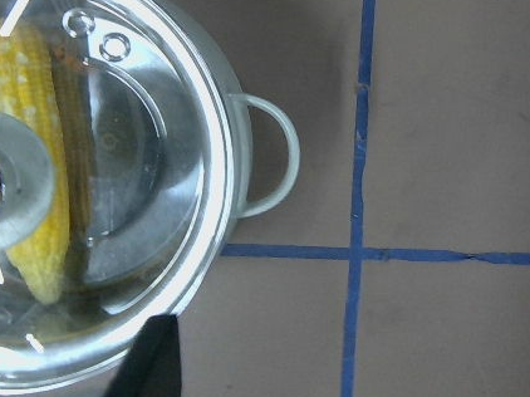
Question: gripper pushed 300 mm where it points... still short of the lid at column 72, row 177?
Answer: no

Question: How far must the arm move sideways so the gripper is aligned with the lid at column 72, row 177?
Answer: About 17.1 cm to the left.

